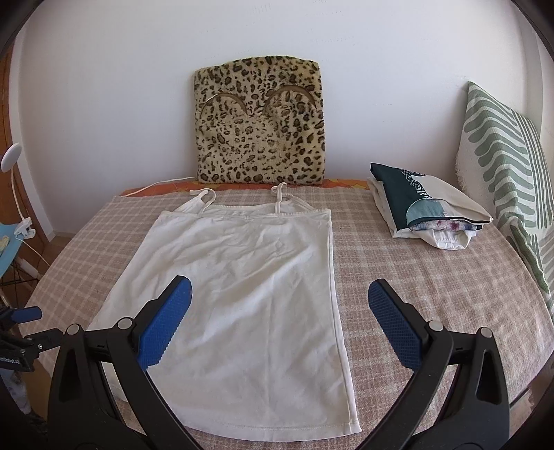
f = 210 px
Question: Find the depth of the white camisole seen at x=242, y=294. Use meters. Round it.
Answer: I'd estimate 0.29 meters.

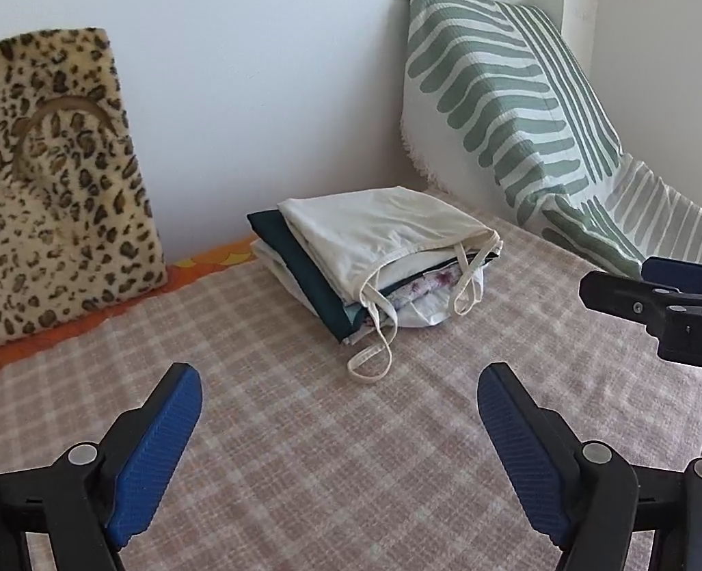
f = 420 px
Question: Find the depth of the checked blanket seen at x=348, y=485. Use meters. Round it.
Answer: I'd estimate 0.29 meters.

